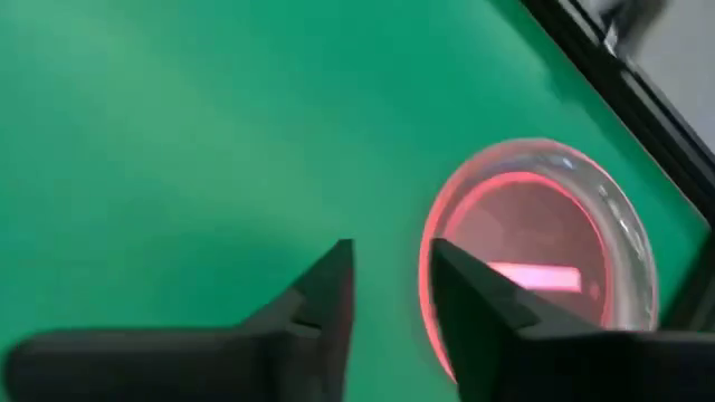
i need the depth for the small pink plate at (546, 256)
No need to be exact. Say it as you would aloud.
twenty-one centimetres
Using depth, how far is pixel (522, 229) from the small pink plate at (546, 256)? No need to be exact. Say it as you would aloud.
two centimetres
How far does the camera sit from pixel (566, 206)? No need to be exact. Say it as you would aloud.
twenty-two centimetres
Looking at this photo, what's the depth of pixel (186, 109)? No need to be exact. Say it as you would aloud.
seventeen centimetres
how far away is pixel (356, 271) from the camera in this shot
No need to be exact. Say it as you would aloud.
eighteen centimetres
